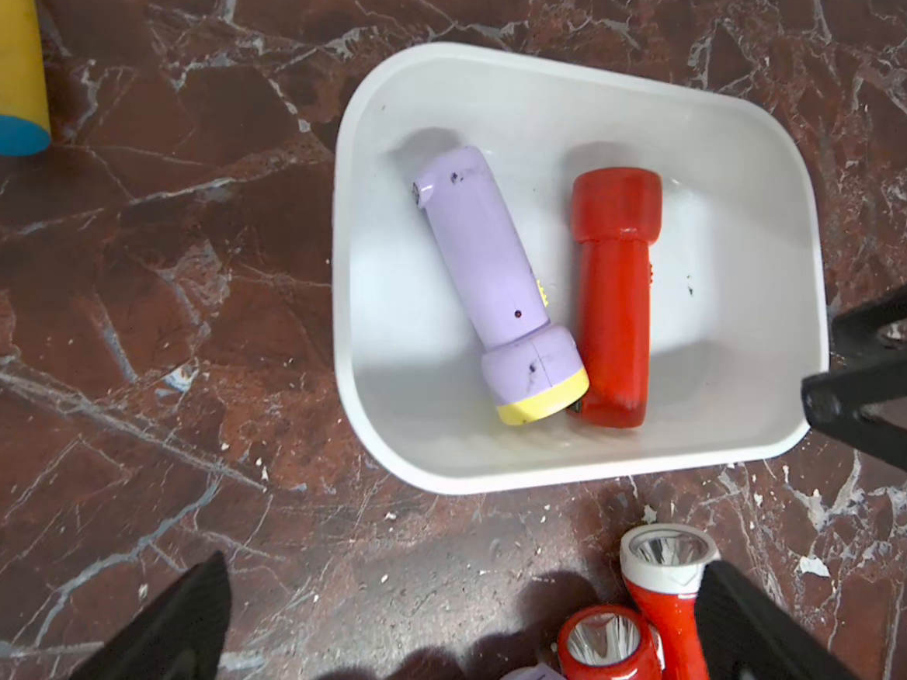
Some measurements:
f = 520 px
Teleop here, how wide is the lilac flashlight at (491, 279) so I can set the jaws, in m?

It measures about 0.036 metres.

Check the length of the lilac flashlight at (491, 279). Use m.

I'd say 0.118 metres.

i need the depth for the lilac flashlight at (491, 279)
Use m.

I'd say 0.236 metres.

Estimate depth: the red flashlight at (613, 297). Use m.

I'd say 0.261 metres.

